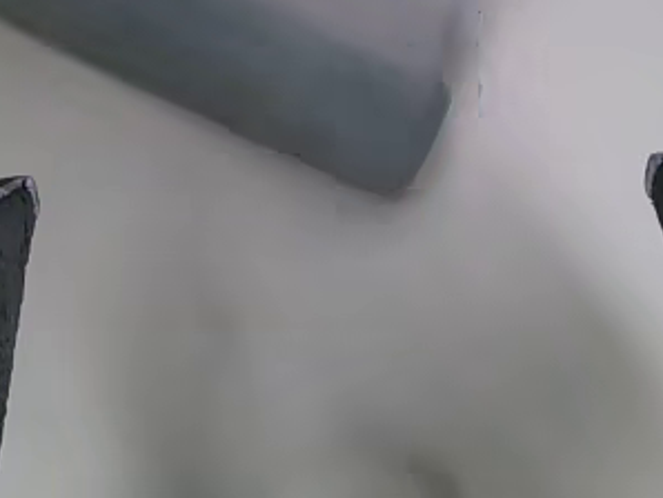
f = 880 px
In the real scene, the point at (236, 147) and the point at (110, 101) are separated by 3.0 centimeters, point to point.
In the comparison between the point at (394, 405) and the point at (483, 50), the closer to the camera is the point at (394, 405).
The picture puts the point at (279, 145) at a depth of 19.9 centimeters.
